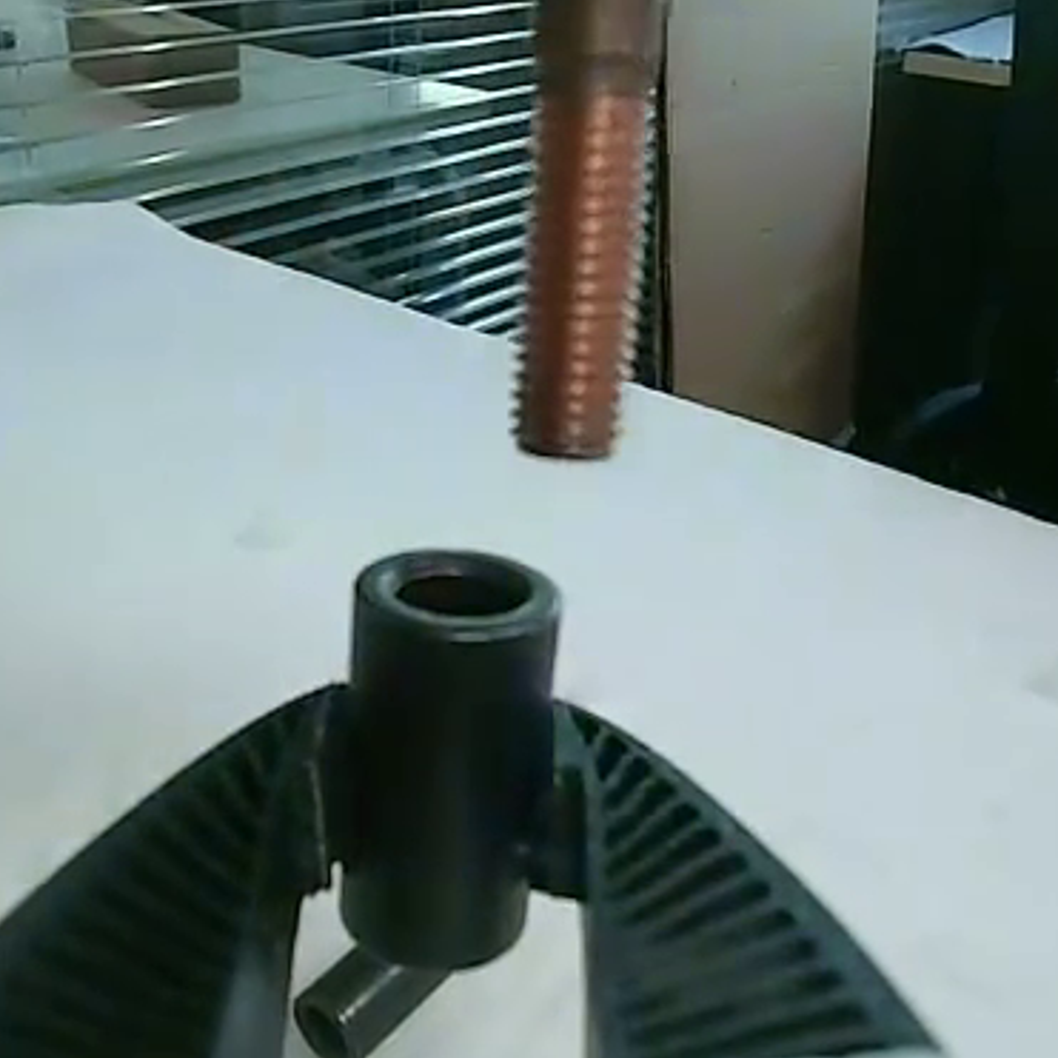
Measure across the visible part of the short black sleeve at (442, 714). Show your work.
Actual size: about 4.3 cm
Endpoints: (427, 967), (453, 552)
Apparent size = sqrt((453 - 427)^2 + (967 - 552)^2) = 416 px
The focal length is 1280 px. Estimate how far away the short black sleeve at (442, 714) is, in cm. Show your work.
Depth = focal length * actual size / apparent size = 1280 * 4.3 / 416 = 13.2 cm
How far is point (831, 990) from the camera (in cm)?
9.3
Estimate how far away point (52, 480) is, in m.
0.494
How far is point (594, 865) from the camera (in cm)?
10.7
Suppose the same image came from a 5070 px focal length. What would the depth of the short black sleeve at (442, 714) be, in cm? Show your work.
Depth = focal length * actual size / apparent size = 5070 * 4.3 / 416 = 52.4 cm
